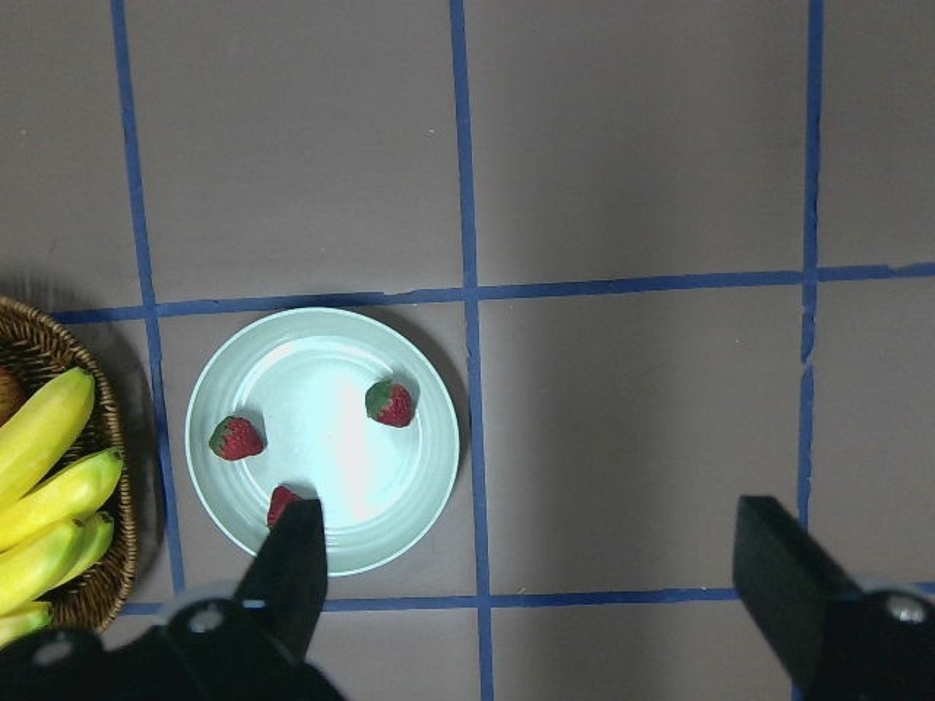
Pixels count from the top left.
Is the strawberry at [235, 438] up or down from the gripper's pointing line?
down
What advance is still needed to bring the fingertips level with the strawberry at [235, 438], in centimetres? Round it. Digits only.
31
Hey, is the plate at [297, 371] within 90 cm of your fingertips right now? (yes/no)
yes
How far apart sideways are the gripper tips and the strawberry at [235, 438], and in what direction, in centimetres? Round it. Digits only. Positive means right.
-19
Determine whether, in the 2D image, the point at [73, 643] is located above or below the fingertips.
below
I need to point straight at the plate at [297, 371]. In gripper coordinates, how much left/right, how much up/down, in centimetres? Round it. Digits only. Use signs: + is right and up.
-15, -5
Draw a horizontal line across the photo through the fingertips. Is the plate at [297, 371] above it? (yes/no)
yes
